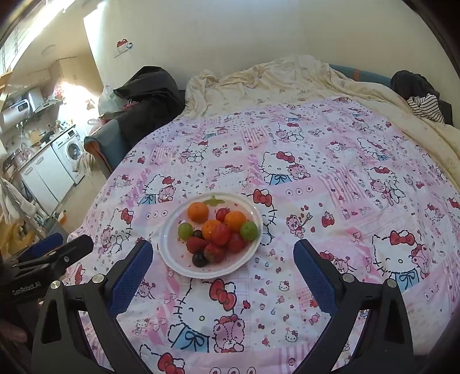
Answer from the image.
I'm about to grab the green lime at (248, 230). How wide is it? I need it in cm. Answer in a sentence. Edge to edge, the green lime at (248, 230) spans 3.2 cm.
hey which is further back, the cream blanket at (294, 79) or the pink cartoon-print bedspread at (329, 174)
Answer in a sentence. In terms of distance to the camera, between the cream blanket at (294, 79) and the pink cartoon-print bedspread the larger belongs to the cream blanket.
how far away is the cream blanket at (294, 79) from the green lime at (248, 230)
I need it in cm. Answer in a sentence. The segment joining the green lime at (248, 230) and the cream blanket at (294, 79) has a length of 130.2 cm.
